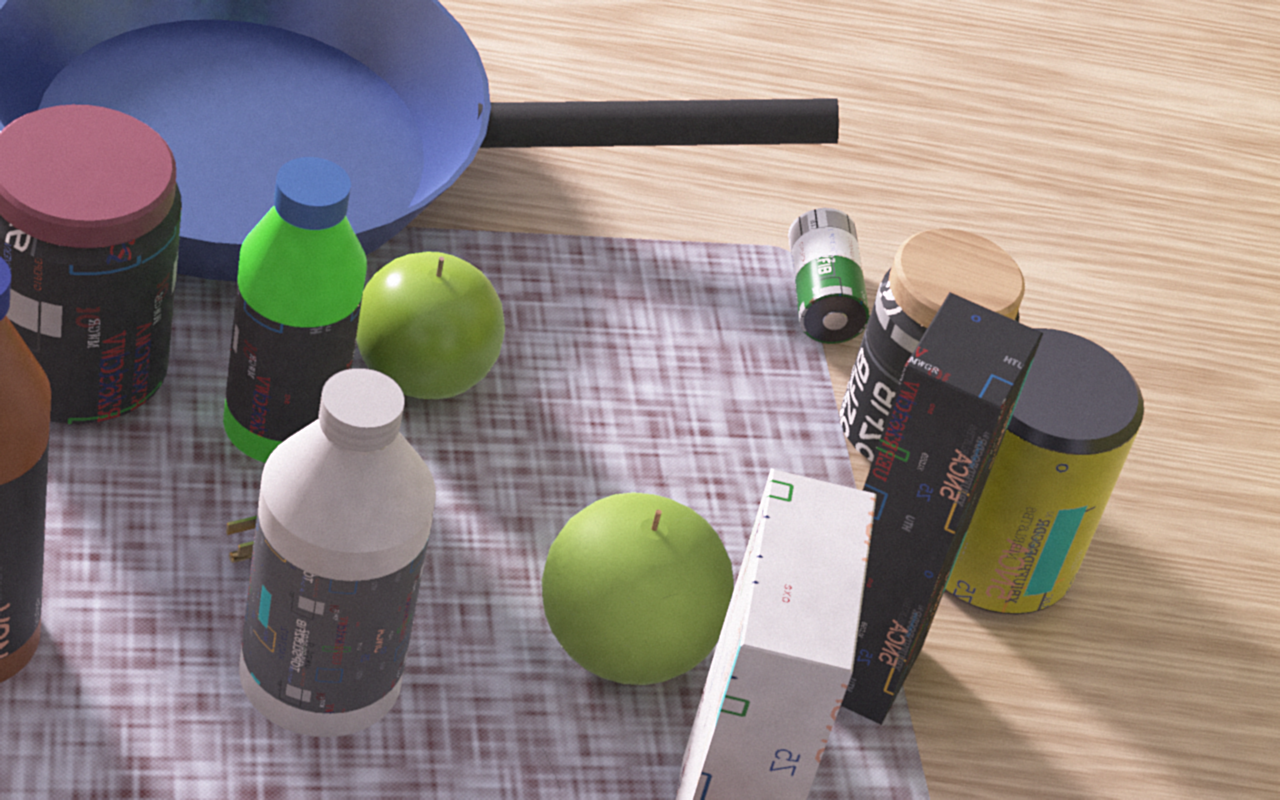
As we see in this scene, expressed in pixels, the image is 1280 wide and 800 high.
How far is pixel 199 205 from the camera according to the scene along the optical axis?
1.316 meters

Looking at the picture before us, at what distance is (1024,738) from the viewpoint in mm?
1180

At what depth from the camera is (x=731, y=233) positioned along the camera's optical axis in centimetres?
137.6

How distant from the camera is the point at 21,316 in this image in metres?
1.162

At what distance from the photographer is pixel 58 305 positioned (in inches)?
45.38

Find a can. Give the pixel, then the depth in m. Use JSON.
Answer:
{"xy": [1049, 478], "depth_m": 1.163}

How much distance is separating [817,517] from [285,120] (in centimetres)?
46.9

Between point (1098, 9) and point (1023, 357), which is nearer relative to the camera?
point (1023, 357)

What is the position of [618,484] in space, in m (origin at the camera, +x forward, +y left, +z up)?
(1.242, 0.009, -0.037)

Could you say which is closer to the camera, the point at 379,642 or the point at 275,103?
the point at 379,642

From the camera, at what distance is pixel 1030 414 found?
1158mm

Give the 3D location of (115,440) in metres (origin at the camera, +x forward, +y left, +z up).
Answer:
(1.207, 0.225, -0.017)

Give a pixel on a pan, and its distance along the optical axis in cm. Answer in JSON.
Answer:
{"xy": [327, 102], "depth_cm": 138.5}

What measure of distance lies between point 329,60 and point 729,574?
409 mm

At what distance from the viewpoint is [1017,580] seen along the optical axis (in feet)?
3.961

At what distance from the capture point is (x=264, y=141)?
1.356 meters

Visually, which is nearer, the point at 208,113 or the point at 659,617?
the point at 659,617

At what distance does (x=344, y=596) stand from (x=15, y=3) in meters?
0.429

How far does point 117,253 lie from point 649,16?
434 millimetres
